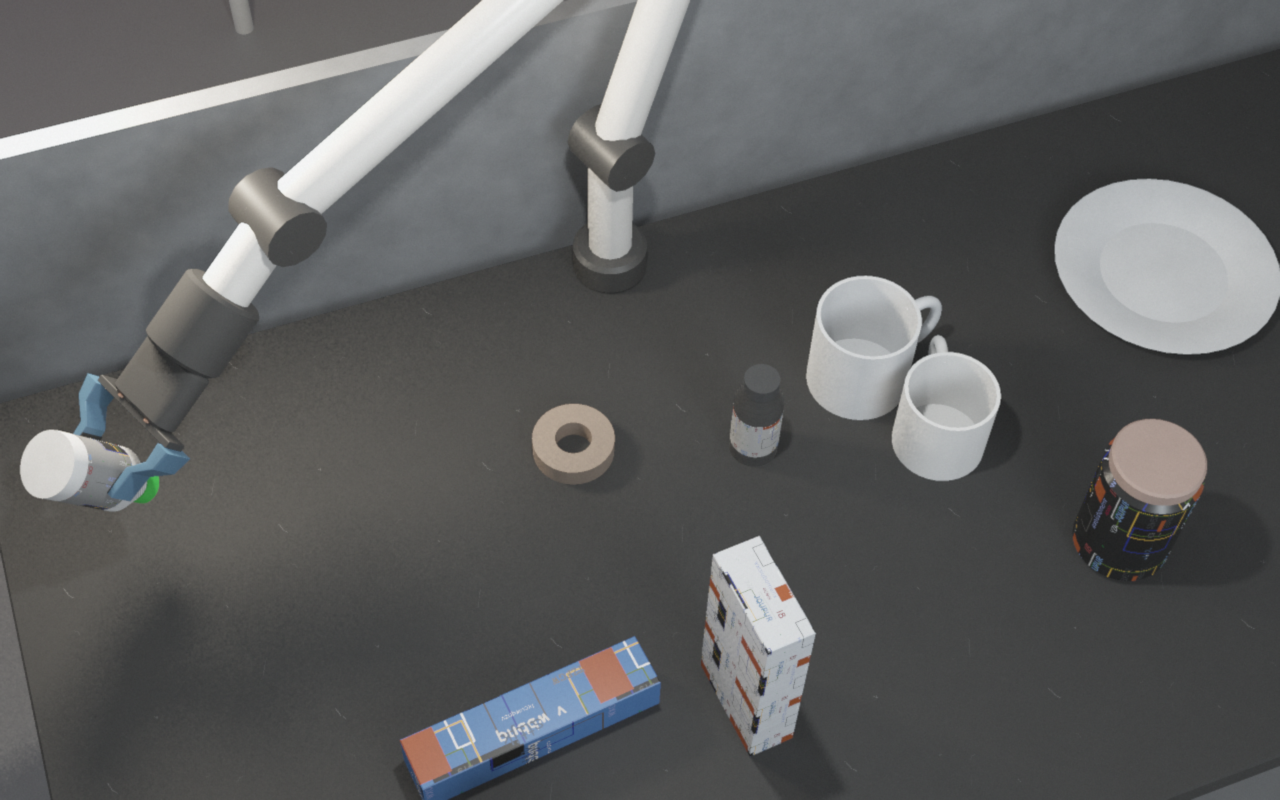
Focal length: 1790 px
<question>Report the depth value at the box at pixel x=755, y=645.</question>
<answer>1.27 m from the camera.</answer>
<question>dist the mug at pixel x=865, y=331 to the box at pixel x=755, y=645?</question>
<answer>Around 0.43 m, point to point.</answer>
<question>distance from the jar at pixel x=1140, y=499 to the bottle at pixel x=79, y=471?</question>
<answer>Estimated: 0.81 m.</answer>
